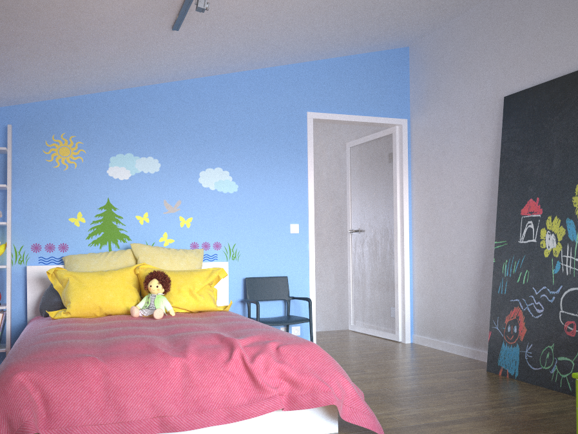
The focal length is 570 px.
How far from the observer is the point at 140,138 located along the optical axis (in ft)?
15.1

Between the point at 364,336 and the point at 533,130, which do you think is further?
the point at 364,336

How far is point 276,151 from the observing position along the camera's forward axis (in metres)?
5.03

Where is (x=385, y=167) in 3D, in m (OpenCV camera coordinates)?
(0.96, -0.49, 5.71)

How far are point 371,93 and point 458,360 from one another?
2516 millimetres

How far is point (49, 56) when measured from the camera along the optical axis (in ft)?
11.3

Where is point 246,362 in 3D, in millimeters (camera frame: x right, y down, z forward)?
(-197, 676, 2612)

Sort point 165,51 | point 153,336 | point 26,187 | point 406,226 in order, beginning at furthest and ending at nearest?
point 406,226, point 26,187, point 165,51, point 153,336

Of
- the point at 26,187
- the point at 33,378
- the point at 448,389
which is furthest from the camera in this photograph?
the point at 26,187

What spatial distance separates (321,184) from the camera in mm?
7429

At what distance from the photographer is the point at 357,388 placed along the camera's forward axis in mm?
2900

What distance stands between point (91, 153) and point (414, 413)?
306cm

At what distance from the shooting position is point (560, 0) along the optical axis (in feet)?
12.8

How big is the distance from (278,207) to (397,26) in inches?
69.8

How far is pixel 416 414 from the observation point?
3056 millimetres

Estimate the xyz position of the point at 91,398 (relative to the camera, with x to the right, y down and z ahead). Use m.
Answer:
(-0.83, 0.76, 2.34)

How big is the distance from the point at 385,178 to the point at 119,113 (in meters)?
2.62

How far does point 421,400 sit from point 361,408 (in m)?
0.82

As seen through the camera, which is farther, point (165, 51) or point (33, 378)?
point (165, 51)

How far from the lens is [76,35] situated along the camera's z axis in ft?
10.6

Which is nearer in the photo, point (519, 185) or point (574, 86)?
point (574, 86)

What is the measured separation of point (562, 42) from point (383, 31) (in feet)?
4.69

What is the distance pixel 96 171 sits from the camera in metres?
4.47
